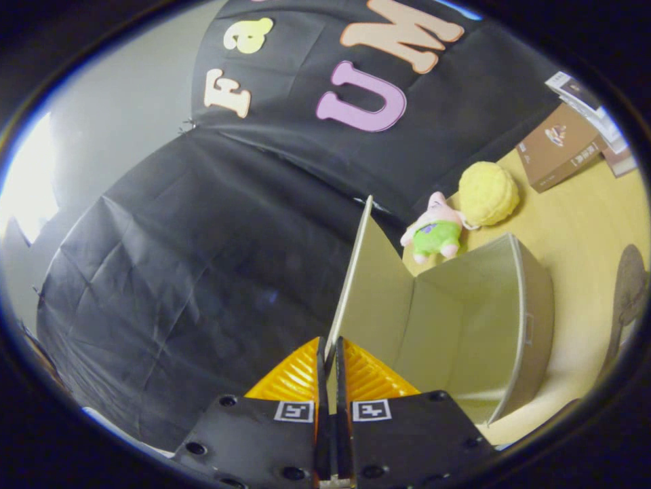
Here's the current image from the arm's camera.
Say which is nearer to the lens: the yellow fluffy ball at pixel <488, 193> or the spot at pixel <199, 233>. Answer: The yellow fluffy ball at pixel <488, 193>
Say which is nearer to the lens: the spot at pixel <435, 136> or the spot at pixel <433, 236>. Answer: The spot at pixel <433, 236>
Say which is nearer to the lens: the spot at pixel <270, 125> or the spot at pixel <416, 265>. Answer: The spot at pixel <416, 265>
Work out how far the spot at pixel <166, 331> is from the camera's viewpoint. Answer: Approx. 51.4 centimetres
